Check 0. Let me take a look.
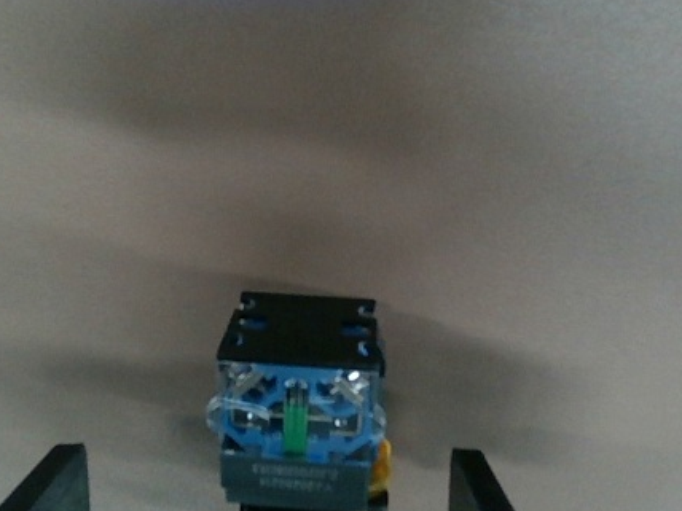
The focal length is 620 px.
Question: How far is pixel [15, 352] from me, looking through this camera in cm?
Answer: roughly 15.4 centimeters

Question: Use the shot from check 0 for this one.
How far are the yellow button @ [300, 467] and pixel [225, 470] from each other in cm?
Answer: roughly 1.6 centimeters

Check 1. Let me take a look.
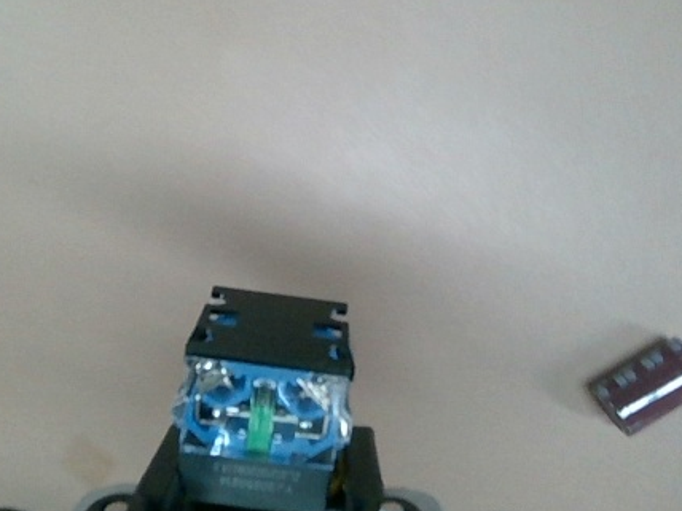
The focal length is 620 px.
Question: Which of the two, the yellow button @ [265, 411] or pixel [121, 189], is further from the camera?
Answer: pixel [121, 189]

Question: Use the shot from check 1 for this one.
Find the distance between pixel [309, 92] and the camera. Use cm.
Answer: roughly 32.9 centimeters

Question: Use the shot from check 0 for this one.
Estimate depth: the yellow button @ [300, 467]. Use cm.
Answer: roughly 13.2 centimeters

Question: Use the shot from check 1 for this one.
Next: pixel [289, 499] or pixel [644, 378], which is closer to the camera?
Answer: pixel [289, 499]

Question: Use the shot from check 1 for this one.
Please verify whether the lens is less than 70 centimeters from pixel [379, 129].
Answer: yep

